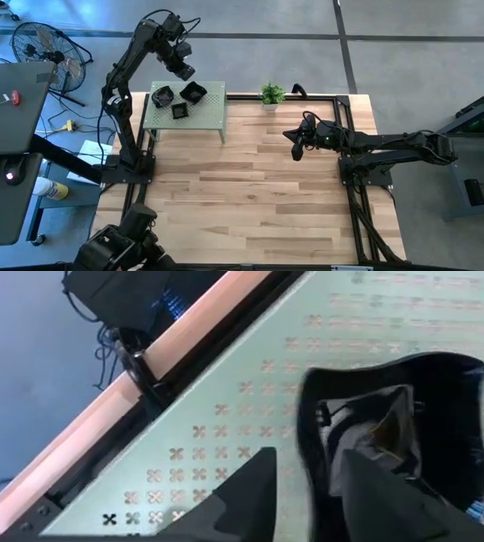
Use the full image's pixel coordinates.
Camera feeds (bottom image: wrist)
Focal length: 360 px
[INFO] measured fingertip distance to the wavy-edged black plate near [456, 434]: 3 inches
